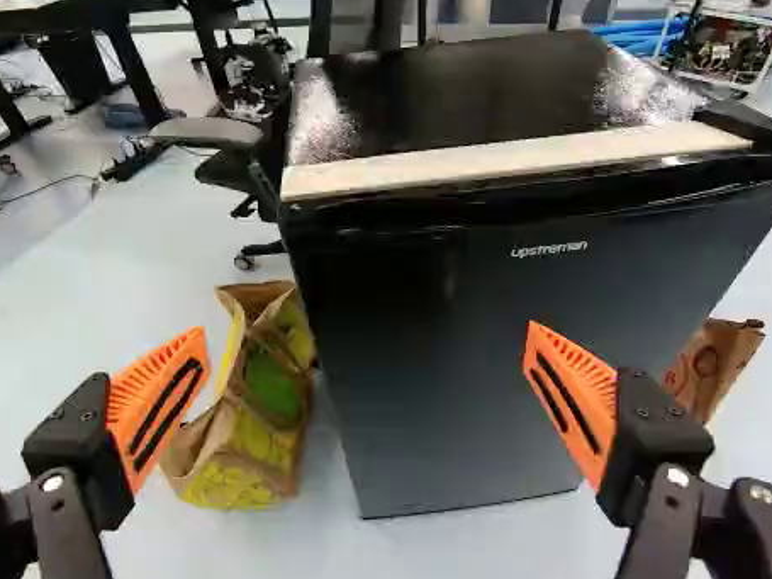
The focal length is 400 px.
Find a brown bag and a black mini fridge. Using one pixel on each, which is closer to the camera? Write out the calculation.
Brown bag: at (720, 348), depth ~ 78.5 cm
Black mini fridge: at (487, 187), depth ~ 33.2 cm
Comparison: 33.2 < 78.5
Closer: black mini fridge
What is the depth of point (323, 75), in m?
0.542
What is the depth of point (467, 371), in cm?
48.2
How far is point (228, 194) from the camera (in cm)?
177.6
